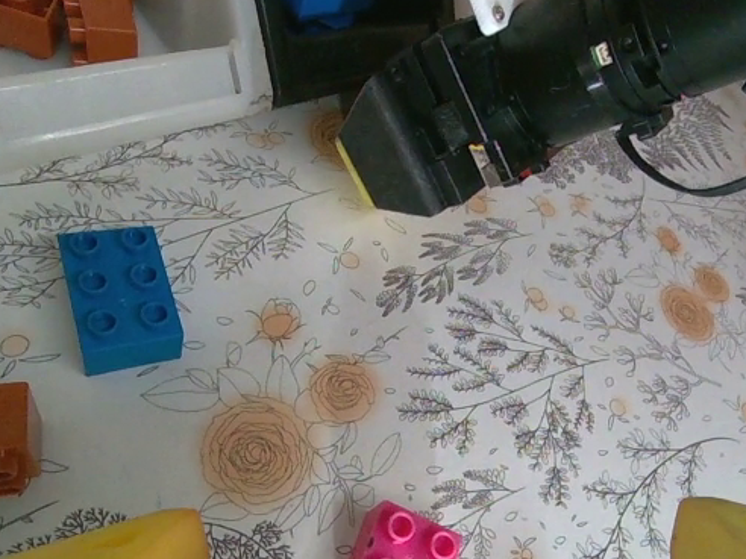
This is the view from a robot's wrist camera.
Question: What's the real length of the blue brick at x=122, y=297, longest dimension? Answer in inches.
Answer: Roughly 2.0 inches

